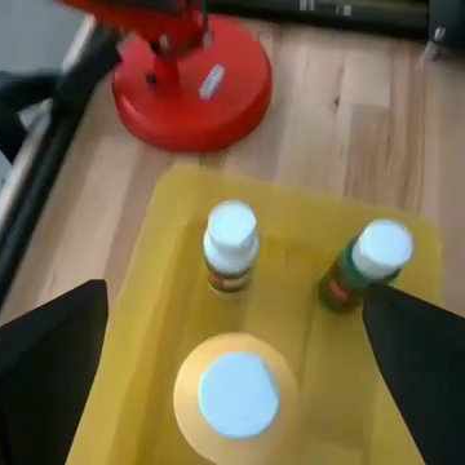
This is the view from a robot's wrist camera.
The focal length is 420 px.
**Question:** Exercise: find the lateral displacement from the fingertips to the translucent yellow tray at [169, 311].
**Answer:** 3.4 cm to the left.

**Question:** how much further does the gripper need to advance to be level with the round white cap at [239, 394]
**Answer:** Approximately 1.3 cm.

**Question:** What's the z-distance of the translucent yellow tray from the camera?
**Answer:** Approximately 31.5 cm.

**Question:** Am I supposed to move up or down in my camera frame to point at the translucent yellow tray?
**Answer:** Down.

**Question:** Using the camera on my hand, how far up or down is the round white cap at [239, 394] from where I point?
**Answer:** 3.9 cm down.

